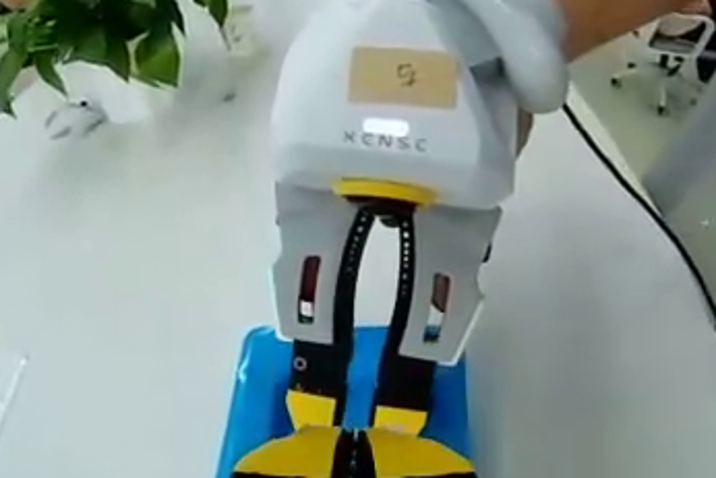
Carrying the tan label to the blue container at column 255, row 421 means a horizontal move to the left in the frame.
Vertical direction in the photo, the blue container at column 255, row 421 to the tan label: up.
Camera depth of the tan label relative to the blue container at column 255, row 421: closer.
